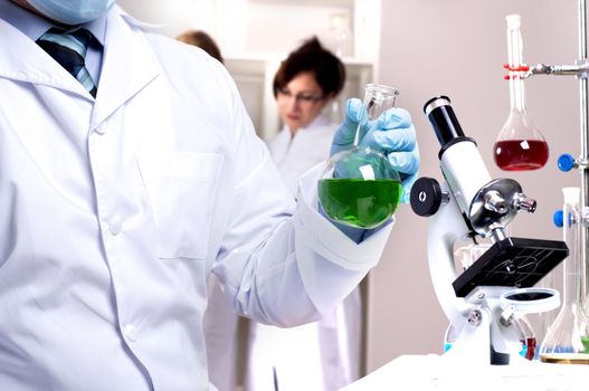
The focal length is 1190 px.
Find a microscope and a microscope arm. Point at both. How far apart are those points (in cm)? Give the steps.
Microscope: pixel (502, 259), depth ≈ 117.7 cm
Microscope arm: pixel (445, 258), depth ≈ 128.3 cm
Offset in the image plane ≈ 4.3 cm
Depth offset = 128.3 - 117.7 = 10.6 cm
Straight-line distance = √(offset in the image plane² + depth offset²) = √(4.3² + 10.6²) = 11.4 cm
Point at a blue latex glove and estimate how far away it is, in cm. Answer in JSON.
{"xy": [382, 139], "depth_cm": 131.4}
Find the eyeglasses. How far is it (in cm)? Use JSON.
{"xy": [300, 96], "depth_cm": 312.7}
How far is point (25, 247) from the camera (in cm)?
137.3
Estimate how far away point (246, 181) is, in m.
1.630
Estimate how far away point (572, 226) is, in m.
1.530
